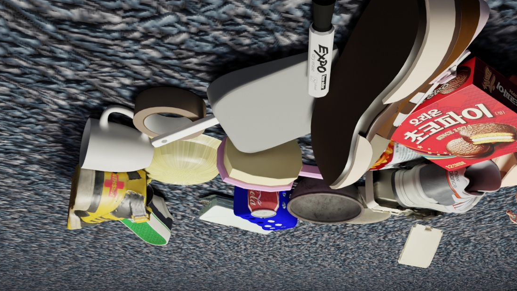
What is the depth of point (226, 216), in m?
0.934
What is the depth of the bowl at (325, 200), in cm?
82.6
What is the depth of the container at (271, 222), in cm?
85.0
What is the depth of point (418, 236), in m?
0.728
